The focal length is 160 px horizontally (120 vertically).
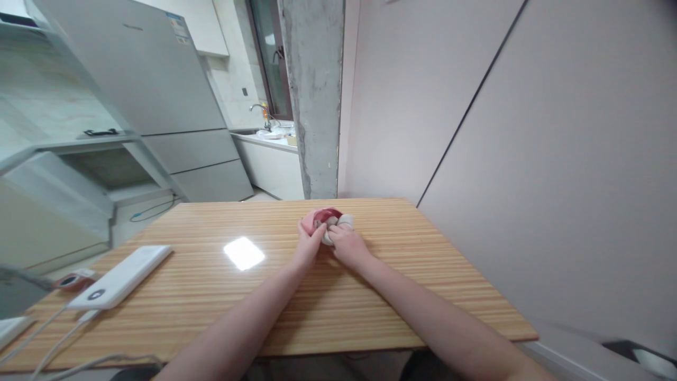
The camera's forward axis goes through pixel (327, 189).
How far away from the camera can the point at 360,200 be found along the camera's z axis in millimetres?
619

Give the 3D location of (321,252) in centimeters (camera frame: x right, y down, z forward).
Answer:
(-1.5, 20.7, 40.2)

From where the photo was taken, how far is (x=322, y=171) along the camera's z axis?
82.7 centimetres

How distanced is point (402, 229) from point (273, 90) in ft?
7.283

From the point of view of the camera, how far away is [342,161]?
74.8cm

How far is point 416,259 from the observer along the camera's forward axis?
0.385 metres

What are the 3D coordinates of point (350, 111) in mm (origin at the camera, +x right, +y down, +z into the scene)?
(84, -382, 617)

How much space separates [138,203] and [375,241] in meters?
2.730

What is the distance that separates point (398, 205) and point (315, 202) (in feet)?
0.994

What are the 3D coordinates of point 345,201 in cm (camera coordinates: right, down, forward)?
(6.8, 6.5, 61.7)

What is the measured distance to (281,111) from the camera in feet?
6.230

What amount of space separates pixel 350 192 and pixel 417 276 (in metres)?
0.515

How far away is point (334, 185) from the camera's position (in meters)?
0.821

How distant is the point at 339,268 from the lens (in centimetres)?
36.2

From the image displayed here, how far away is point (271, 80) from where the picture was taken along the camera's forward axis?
173.3 centimetres

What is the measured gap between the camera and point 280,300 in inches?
10.60
